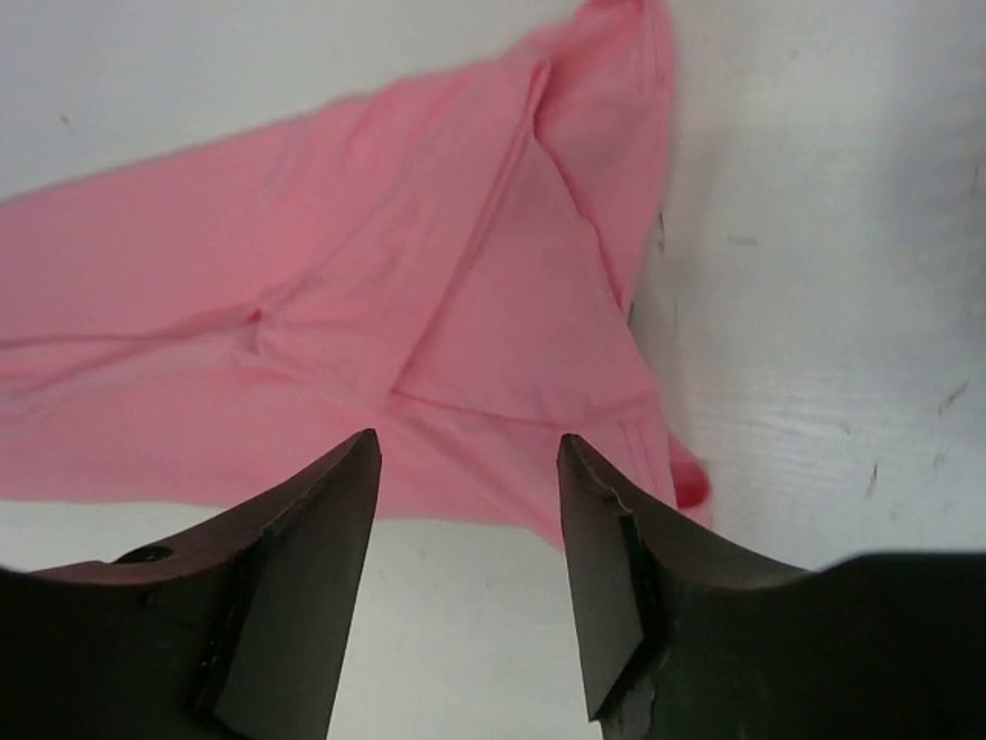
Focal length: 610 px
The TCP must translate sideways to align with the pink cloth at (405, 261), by 0.035 m left.
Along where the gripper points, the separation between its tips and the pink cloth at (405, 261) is 0.137 m.
